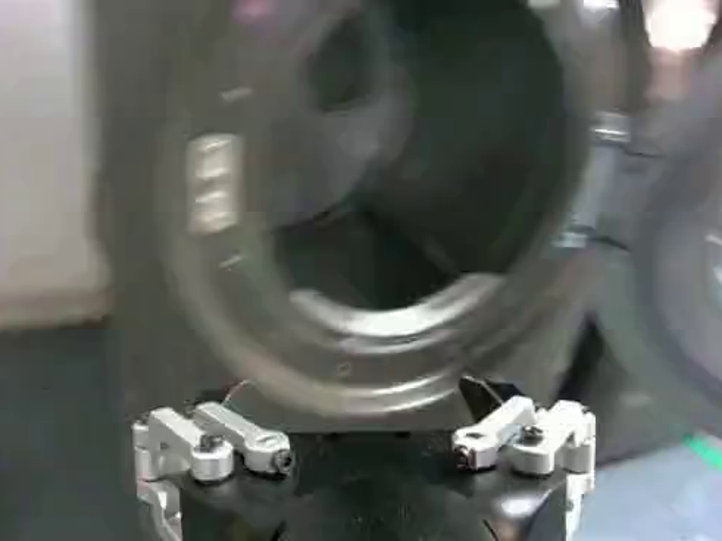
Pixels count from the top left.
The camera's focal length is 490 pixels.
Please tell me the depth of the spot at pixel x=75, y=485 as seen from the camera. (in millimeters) 776mm.
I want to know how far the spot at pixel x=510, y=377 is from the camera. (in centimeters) 79cm.
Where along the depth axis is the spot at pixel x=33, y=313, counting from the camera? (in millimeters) 1202mm.
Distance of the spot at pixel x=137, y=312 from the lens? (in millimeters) 462mm.
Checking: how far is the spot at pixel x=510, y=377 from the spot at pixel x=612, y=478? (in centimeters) 42cm.
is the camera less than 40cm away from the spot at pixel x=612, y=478 No.
